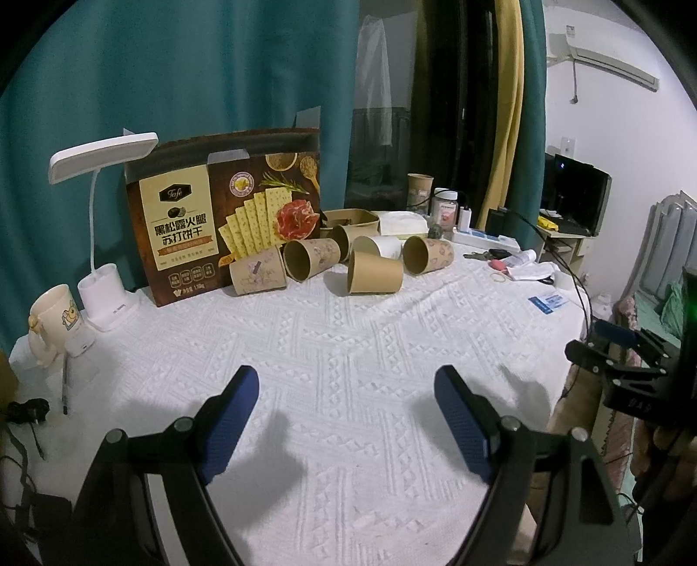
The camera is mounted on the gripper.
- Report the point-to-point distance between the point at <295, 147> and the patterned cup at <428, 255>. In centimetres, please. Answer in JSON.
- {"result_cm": 30.4}
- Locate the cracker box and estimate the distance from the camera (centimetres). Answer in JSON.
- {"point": [227, 217], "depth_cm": 39.3}
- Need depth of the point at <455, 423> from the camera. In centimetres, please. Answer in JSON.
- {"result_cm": 8.9}
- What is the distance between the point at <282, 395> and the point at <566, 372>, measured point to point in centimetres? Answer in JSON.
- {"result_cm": 39.9}
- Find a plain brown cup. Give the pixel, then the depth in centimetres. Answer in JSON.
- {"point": [374, 272], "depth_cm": 41.0}
